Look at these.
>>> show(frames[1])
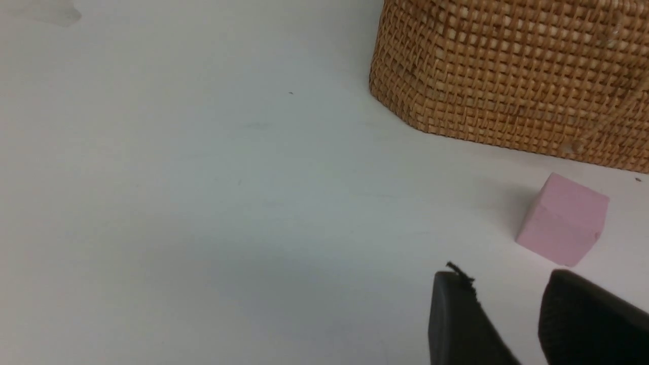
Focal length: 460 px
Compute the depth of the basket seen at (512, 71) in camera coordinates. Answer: 298 millimetres
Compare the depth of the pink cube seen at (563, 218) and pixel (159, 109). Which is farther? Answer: pixel (159, 109)
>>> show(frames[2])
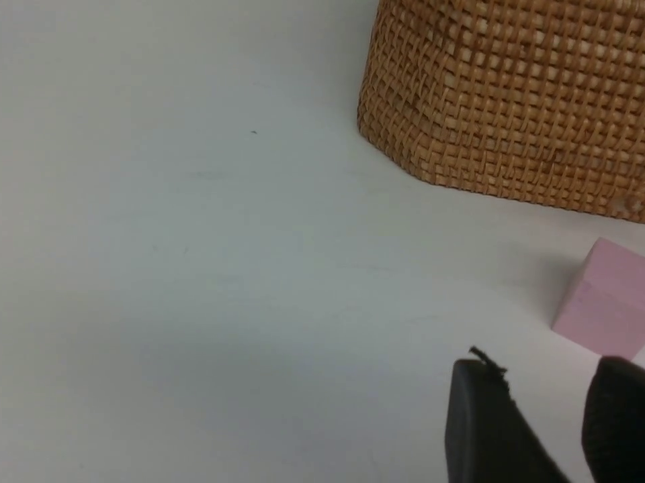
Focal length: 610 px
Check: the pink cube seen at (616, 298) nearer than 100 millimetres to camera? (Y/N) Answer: N
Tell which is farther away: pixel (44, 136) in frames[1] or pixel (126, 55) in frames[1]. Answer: pixel (126, 55) in frames[1]
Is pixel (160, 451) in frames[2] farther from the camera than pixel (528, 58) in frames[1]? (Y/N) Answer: N
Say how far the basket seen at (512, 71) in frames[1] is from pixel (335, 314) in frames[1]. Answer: 194 millimetres
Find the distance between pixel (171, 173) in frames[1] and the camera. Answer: 276 millimetres
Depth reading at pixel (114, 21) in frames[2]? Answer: 418 millimetres
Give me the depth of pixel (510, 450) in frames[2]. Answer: 83 millimetres
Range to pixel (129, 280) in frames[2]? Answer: 258 millimetres
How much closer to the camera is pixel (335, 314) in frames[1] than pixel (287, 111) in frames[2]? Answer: 148 millimetres
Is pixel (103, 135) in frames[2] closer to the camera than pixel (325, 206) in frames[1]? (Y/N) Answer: N
